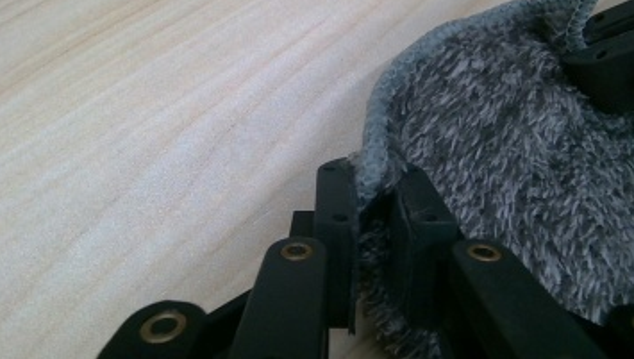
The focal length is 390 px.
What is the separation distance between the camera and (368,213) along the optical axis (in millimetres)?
89

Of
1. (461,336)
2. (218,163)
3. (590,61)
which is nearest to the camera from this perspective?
(461,336)

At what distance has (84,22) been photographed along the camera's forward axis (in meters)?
0.133

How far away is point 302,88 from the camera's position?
128 millimetres

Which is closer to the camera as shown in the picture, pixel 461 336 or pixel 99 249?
pixel 461 336

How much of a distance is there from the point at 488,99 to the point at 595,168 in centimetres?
3.6

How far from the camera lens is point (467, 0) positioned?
13.9 centimetres

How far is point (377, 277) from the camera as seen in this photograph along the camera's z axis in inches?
3.54

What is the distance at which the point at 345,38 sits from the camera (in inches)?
5.25

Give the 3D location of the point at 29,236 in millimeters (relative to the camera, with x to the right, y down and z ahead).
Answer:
(-81, 16, 113)

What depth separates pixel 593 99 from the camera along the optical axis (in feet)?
0.332

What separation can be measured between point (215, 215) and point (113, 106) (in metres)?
0.049

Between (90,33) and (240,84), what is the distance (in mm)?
54

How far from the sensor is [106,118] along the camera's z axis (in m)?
0.123

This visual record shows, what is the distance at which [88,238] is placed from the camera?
11.3 cm

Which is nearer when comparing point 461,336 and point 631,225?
point 461,336

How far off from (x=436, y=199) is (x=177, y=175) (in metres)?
0.077

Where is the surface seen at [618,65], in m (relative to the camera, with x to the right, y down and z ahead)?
(0.074, -0.028, 0.090)

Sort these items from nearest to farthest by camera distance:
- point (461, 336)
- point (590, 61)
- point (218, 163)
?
1. point (461, 336)
2. point (590, 61)
3. point (218, 163)

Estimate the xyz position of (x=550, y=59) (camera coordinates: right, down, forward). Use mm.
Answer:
(64, -32, 101)

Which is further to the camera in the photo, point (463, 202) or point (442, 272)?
point (463, 202)

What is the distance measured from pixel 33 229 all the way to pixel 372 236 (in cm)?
9.6

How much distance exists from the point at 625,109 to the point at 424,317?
79 millimetres
